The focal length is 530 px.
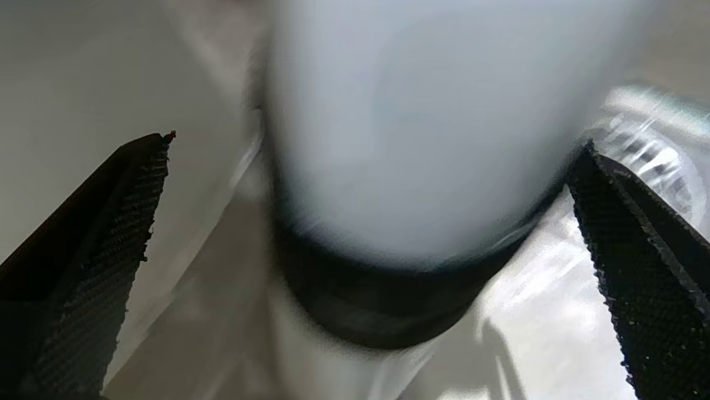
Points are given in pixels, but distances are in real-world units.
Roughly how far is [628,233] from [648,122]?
1.018 ft

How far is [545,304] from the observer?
0.28 meters

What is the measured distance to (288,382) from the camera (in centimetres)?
22.4

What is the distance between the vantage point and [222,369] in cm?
23.9

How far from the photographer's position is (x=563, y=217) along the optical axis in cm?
31.1

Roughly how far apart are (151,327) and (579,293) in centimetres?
21.6

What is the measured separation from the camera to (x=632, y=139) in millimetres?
357

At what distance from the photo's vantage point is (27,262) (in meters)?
0.08

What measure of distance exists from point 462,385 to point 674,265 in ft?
0.58

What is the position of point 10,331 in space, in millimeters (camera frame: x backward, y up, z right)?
(-68, -18, -46)

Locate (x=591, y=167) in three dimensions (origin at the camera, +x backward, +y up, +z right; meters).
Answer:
(-0.114, 0.007, 0.049)

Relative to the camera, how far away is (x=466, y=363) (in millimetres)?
256

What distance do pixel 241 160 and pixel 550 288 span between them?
0.595ft

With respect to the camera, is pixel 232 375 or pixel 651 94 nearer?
pixel 232 375

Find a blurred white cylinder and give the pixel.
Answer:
(431, 118)

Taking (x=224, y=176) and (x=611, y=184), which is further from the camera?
(x=224, y=176)

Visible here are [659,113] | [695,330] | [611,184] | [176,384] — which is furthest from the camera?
[659,113]

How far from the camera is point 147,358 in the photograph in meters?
0.24
